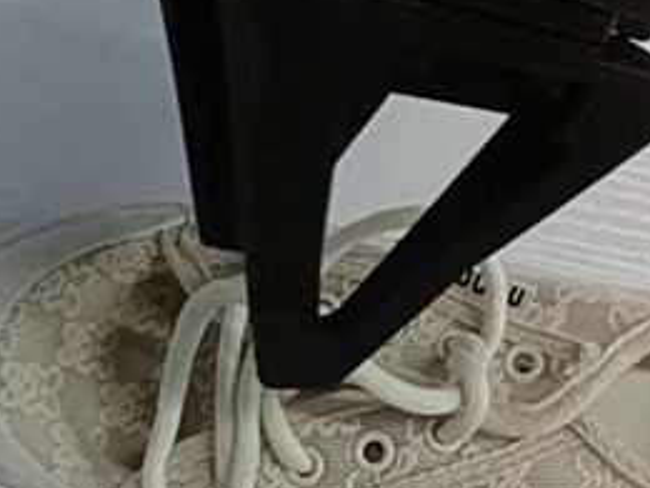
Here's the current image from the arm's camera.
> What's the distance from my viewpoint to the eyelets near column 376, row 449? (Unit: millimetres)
180
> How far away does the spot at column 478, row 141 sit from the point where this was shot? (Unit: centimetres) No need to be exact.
27
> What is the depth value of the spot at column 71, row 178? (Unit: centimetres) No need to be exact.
26
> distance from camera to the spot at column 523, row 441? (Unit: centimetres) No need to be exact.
17
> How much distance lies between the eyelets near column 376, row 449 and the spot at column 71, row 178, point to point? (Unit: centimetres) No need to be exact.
13
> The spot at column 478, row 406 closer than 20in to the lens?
Yes.
